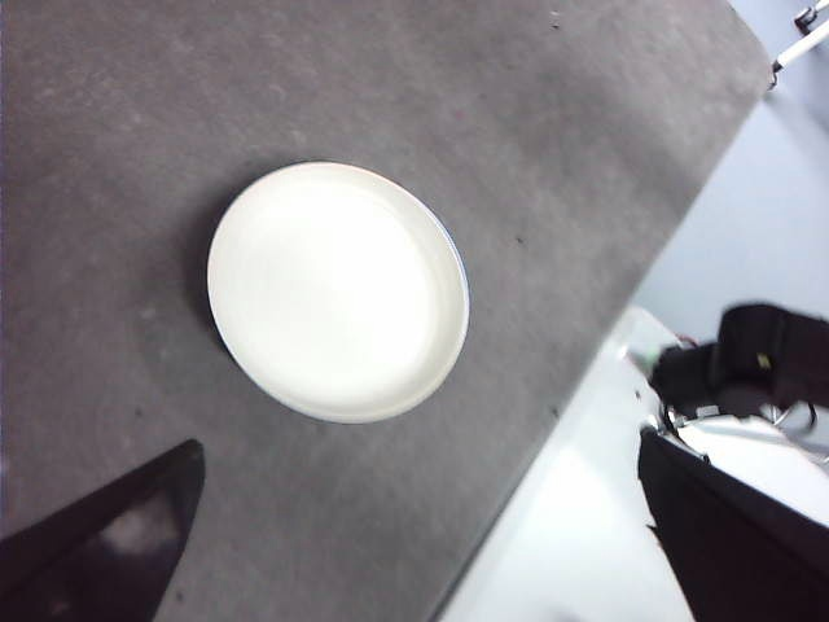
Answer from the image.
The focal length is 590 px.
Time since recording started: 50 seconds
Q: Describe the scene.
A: A round, shallow white dish with a raised rim sits on a dark, brownish-grey surface. Dark gripper fingers show at the lower left and lower right edges. On the right, beyond the edge of the surface, there are pale areas and a blurry black object.
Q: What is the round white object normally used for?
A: It is normally used for holding or serving food.
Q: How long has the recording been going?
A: It has been going for 50 seconds.
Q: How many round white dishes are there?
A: Just one.
Q: Is the white plate at (336, 290)'s width under 120 mm? True or false?
A: False.
Q: distance camera the white plate at (336, 290)
Give it in mm.
A: Around 467 mm.
